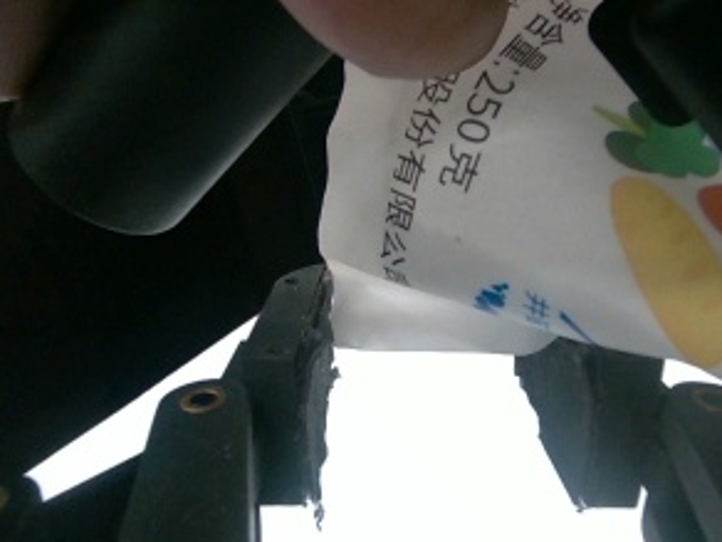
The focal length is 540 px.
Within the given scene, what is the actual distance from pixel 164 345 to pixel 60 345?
20.0 cm

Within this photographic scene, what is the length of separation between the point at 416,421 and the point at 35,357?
0.96 m

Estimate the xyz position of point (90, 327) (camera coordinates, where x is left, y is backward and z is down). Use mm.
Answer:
(539, -1088, 114)

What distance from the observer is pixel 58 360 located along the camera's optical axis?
105.4cm

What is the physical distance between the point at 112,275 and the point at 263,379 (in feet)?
3.76

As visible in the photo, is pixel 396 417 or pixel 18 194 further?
pixel 18 194

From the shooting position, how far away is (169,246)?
118.6 centimetres

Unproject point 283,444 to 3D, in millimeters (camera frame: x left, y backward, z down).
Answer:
(11, -78, 25)

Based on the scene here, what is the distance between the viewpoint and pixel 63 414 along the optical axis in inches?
41.74

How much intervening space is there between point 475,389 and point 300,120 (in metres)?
1.15

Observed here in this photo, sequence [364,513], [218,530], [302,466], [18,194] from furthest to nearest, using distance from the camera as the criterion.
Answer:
[18,194] → [364,513] → [302,466] → [218,530]

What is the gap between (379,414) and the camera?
33.0cm

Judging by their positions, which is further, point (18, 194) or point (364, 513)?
point (18, 194)

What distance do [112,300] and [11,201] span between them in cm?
25.5

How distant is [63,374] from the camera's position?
3.473ft

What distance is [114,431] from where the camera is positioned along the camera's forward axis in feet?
1.30

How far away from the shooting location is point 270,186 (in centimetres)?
133.7

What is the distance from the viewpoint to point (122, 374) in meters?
1.13

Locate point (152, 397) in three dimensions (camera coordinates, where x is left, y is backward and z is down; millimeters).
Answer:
(166, -432, 101)

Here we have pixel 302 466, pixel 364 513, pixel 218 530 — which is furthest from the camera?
pixel 364 513

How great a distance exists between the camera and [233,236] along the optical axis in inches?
50.36

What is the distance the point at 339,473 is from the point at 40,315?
951 mm

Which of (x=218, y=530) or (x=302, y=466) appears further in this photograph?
(x=302, y=466)
